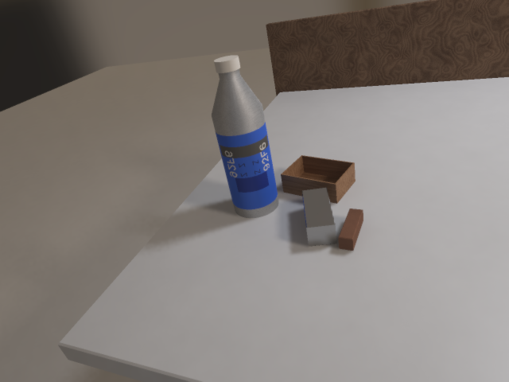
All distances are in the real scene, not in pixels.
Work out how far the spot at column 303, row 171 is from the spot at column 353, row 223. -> Approximately 17.8 cm
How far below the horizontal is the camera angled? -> Approximately 31 degrees
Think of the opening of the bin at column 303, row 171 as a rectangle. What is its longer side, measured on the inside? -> Approximately 8.5 cm
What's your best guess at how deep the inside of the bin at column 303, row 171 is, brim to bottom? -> Approximately 3.0 cm
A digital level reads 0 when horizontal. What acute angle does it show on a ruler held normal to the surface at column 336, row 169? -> Approximately 0 degrees
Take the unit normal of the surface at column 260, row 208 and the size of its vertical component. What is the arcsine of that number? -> Approximately 1 degree
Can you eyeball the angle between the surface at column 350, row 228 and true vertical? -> Approximately 90 degrees
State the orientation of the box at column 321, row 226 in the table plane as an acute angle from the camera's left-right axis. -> Approximately 87 degrees
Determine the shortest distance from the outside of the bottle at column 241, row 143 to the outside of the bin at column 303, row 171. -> Approximately 1.5 cm
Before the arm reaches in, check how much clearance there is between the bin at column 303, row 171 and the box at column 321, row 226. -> Approximately 0.8 cm
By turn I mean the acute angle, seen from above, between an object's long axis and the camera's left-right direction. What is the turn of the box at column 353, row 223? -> Approximately 65 degrees
